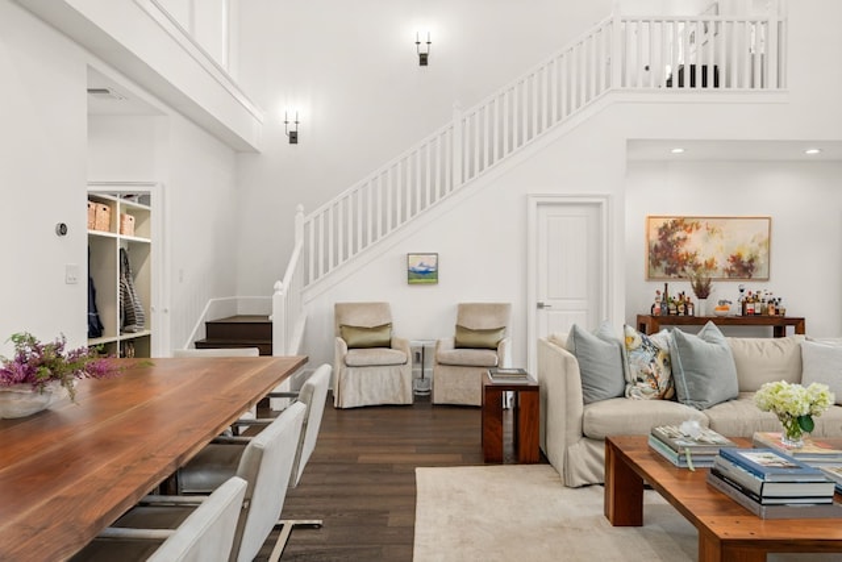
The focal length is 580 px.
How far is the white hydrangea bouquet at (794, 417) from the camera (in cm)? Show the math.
Endpoints: (754, 399), (834, 399)
True size ~ 34.0 cm
Size in the image = 834 - 754 = 80 px
Depth = focal length * true size / size in the image = 580 * 34.0 / 80 = 246.5 cm
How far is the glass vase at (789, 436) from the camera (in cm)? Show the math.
Endpoints: (791, 416), (791, 448)
True size ~ 13.9 cm
Size in the image = 448 - 416 = 32 px
Depth = focal length * true size / size in the image = 580 * 13.9 / 32 = 251.9 cm
